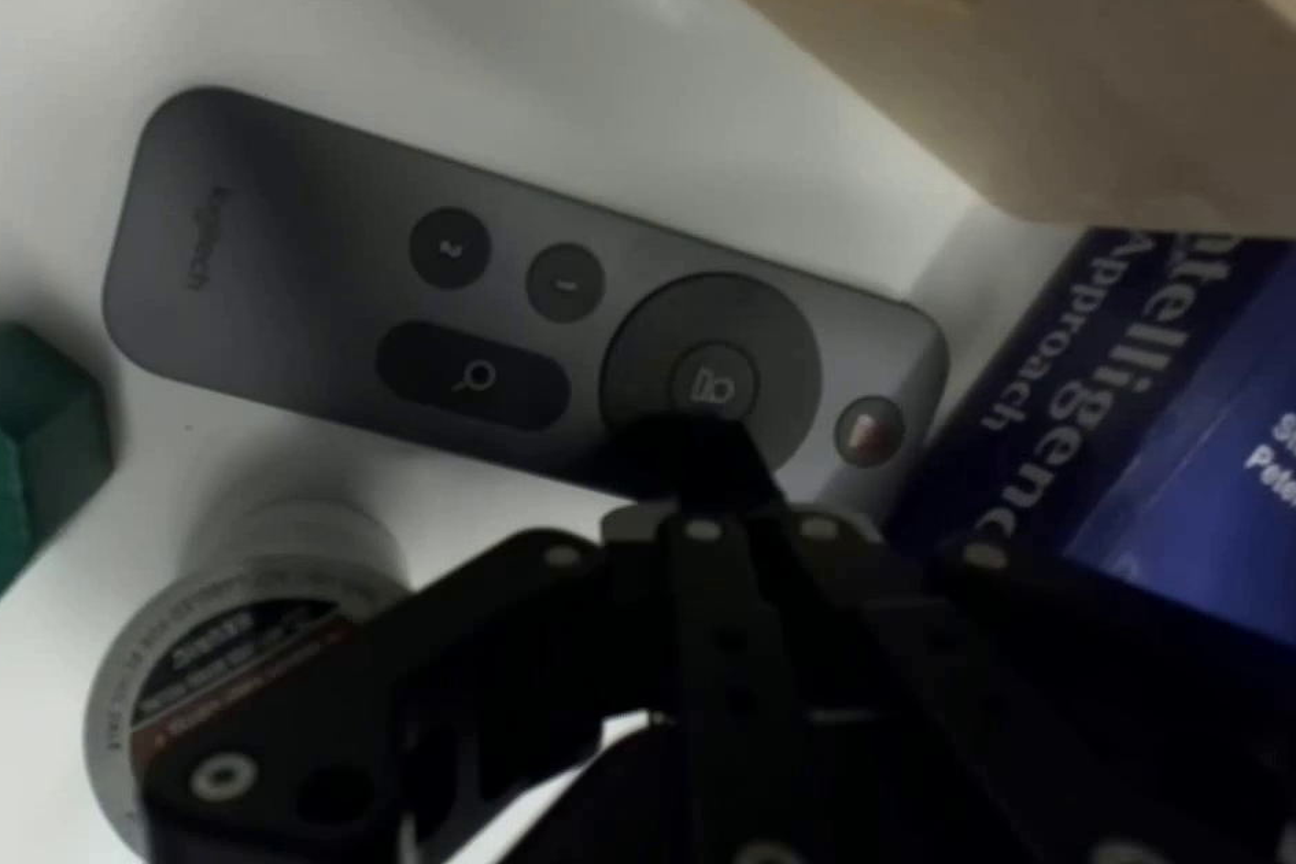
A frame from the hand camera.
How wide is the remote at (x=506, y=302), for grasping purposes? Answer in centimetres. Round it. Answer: 5cm
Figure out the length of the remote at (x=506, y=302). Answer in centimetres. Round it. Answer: 14cm
